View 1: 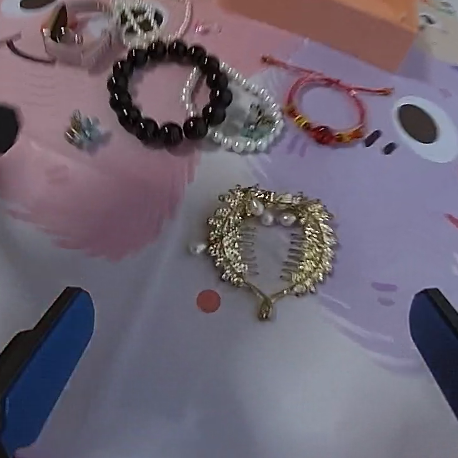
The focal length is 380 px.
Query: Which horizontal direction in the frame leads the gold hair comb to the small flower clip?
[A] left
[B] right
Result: [A]
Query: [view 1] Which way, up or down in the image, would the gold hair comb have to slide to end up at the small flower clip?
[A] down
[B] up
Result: [B]
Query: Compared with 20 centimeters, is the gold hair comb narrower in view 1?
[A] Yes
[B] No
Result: [A]
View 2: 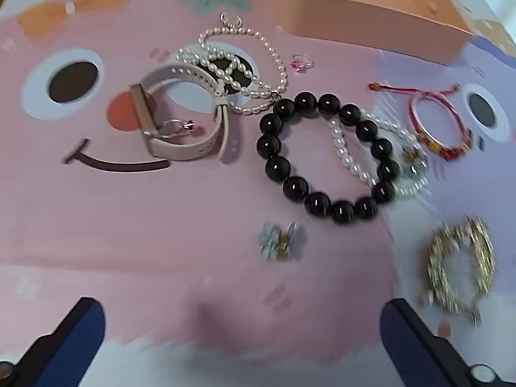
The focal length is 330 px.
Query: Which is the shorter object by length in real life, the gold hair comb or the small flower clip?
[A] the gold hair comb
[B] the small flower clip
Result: [B]
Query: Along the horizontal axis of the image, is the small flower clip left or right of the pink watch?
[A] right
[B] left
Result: [A]
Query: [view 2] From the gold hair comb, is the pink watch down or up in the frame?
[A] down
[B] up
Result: [B]
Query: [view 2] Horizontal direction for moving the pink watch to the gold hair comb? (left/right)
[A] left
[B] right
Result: [B]
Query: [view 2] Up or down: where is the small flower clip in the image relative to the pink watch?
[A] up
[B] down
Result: [B]
